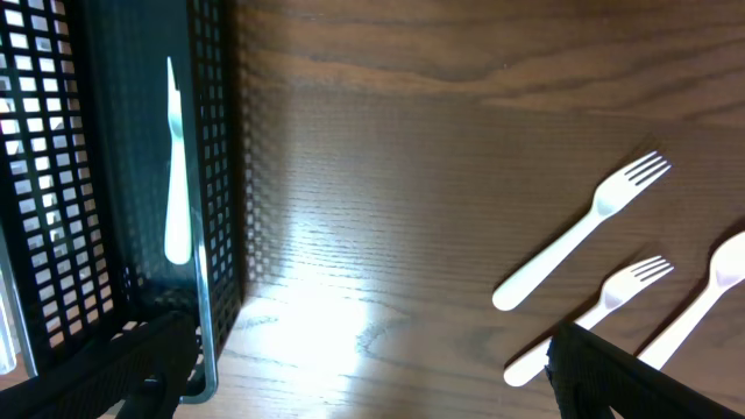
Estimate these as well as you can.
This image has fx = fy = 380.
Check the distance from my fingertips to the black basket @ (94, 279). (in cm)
29.0 centimeters.
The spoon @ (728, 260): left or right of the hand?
Right.
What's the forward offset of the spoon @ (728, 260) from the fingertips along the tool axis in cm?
17.6 centimeters.
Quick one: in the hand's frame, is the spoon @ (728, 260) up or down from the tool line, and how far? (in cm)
8.5 centimeters down.
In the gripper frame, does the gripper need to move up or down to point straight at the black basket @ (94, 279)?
Down.
